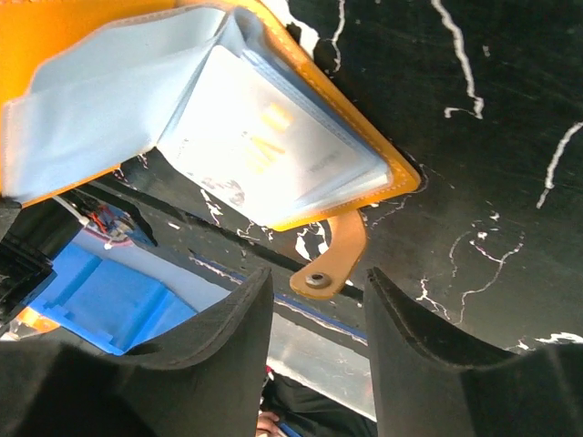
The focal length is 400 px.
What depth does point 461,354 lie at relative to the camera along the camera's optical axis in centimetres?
6.6

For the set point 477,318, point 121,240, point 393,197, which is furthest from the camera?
point 121,240

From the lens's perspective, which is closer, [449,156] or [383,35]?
[383,35]

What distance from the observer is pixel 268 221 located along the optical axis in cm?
19.9

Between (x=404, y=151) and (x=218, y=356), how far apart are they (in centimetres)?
9.0

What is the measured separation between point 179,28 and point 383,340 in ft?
0.320

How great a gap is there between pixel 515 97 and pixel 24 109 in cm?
12.0

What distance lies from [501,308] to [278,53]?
0.152 meters

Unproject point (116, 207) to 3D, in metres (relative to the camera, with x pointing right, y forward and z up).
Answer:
(-0.152, 0.357, 0.010)

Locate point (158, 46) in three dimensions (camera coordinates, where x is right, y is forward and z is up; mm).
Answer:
(-34, 103, 44)

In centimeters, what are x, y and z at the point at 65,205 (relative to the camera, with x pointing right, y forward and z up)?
(-21.2, 38.7, 1.2)

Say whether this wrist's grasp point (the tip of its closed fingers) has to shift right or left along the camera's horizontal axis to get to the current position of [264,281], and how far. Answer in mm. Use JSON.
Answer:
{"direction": "left", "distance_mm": 18}

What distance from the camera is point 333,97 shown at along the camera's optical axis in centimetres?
12.0

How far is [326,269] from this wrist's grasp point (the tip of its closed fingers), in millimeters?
19

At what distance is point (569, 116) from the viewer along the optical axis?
0.092 metres

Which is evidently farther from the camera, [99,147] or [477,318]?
[477,318]

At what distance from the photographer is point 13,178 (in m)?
0.130

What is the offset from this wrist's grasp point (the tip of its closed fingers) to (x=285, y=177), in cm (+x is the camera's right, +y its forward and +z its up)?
(-1.2, 0.7, 3.7)

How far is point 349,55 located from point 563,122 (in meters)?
0.059

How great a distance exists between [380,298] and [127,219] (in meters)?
0.317

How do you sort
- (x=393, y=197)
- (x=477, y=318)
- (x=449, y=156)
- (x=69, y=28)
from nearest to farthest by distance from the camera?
(x=69, y=28), (x=449, y=156), (x=393, y=197), (x=477, y=318)

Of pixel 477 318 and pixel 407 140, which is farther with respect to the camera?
pixel 477 318

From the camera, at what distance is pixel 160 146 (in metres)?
0.179

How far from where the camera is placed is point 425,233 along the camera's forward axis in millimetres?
163

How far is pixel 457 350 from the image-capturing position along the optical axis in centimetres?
6.9

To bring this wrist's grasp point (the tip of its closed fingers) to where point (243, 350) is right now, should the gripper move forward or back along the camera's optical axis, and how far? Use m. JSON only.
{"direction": "back", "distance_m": 0.050}

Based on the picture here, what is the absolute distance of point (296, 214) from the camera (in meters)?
0.180
